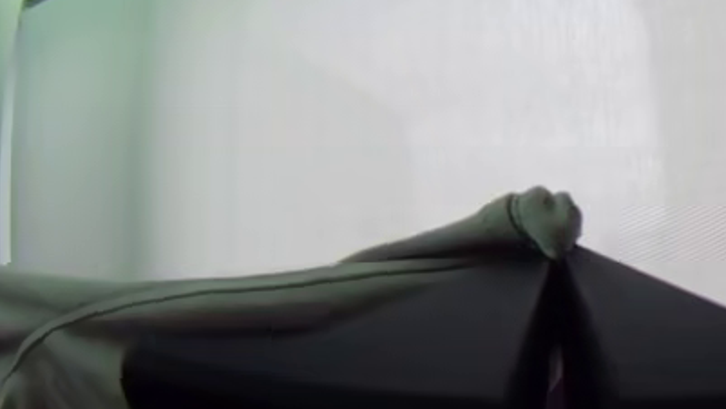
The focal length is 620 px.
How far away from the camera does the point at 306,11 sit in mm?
787

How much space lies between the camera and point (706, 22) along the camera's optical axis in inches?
20.98

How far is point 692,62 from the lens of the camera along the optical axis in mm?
540

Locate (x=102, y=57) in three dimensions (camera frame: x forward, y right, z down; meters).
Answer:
(1.024, -0.480, -0.231)

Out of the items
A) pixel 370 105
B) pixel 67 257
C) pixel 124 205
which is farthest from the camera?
pixel 67 257

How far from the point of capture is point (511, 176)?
63.0cm

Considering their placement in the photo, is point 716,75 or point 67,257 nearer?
point 716,75

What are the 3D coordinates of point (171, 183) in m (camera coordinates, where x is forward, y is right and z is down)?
(0.890, -0.286, -0.021)

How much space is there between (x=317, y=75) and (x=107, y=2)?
53.9cm

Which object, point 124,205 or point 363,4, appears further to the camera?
point 124,205

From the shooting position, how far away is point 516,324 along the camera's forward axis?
0.205ft

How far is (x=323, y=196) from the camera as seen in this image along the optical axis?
74.8cm

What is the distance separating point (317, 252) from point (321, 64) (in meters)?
0.230

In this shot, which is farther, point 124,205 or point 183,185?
point 124,205

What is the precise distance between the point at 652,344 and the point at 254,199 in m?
0.770

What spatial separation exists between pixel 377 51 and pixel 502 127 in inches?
7.34

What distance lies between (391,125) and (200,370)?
2.200 ft

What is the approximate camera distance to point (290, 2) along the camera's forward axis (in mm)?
803

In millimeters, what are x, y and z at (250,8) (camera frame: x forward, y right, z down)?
(842, -168, -265)

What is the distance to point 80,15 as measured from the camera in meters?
1.085

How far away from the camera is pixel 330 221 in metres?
0.740

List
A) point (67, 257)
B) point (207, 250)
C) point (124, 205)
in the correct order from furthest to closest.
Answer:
point (67, 257)
point (124, 205)
point (207, 250)
